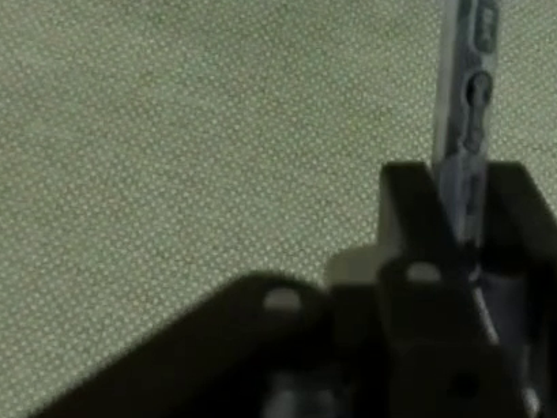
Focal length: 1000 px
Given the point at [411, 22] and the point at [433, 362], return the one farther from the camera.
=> the point at [411, 22]
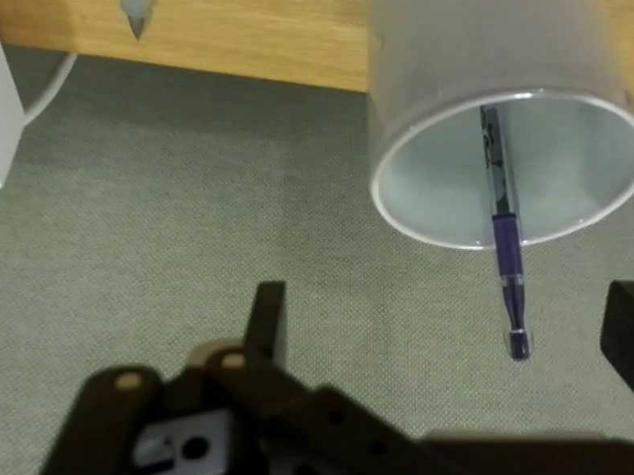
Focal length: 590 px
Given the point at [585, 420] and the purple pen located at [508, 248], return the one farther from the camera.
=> the point at [585, 420]
